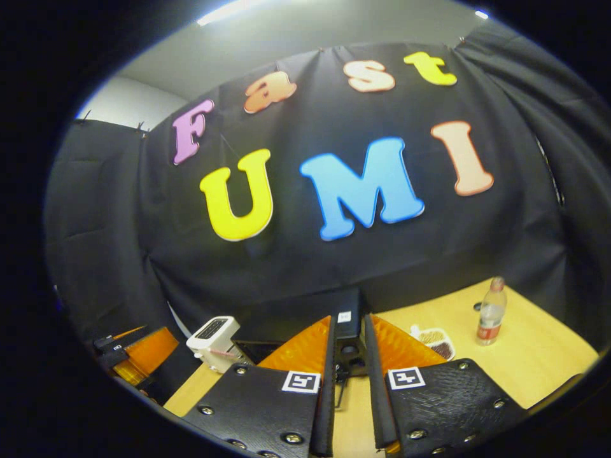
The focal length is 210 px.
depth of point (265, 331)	43.8 centimetres
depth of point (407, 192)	53.8 centimetres
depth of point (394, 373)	5.6 centimetres
